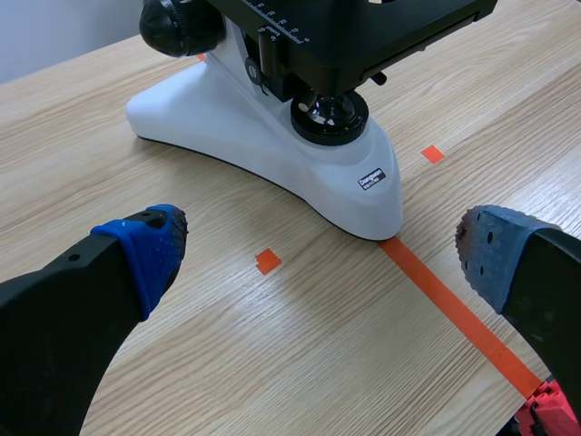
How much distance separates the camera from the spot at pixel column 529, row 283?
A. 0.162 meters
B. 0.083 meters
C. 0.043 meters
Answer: B
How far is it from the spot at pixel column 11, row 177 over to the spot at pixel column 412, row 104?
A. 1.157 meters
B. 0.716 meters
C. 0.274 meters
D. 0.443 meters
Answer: D
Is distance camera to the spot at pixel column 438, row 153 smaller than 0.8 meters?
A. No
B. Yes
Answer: B
